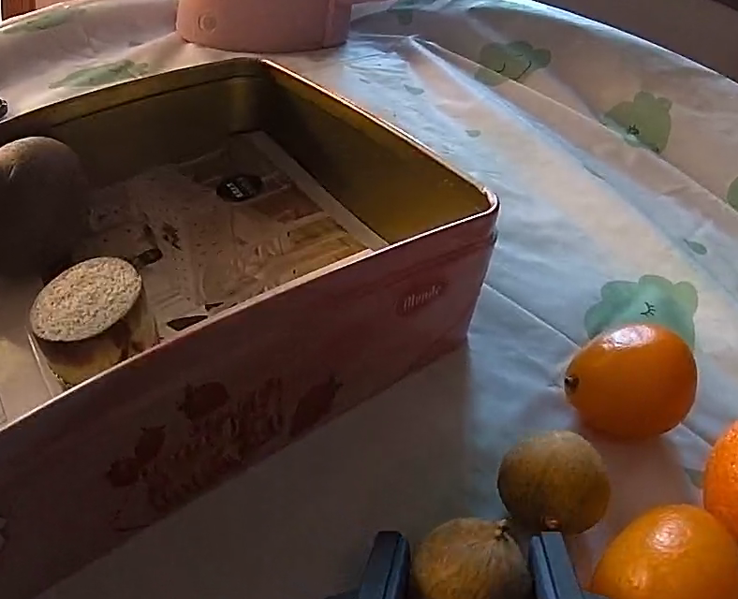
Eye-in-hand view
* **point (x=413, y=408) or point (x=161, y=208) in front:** point (x=413, y=408)
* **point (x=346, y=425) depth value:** 0.15 m
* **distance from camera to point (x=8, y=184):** 0.16 m
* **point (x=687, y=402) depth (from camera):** 0.14 m
